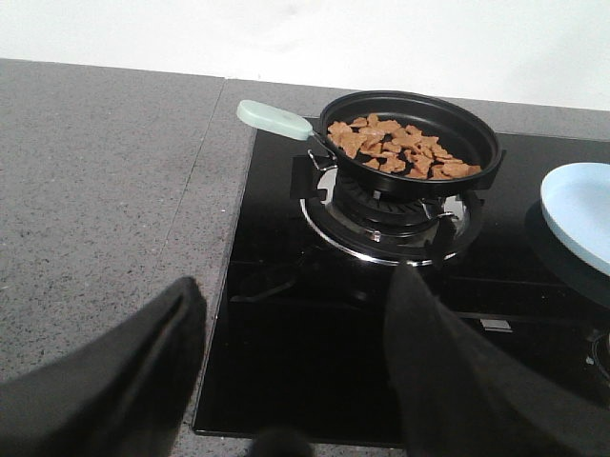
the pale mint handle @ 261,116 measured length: 65 millimeters
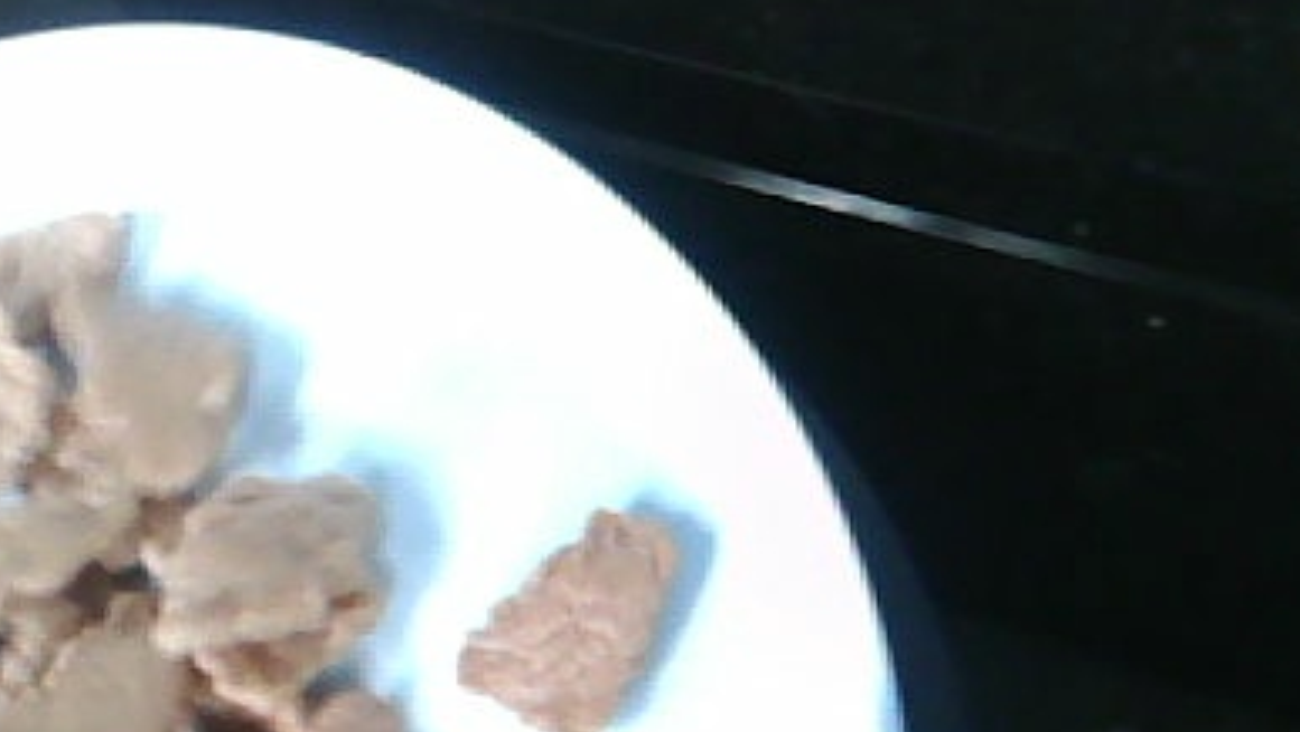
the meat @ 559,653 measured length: 23 millimeters
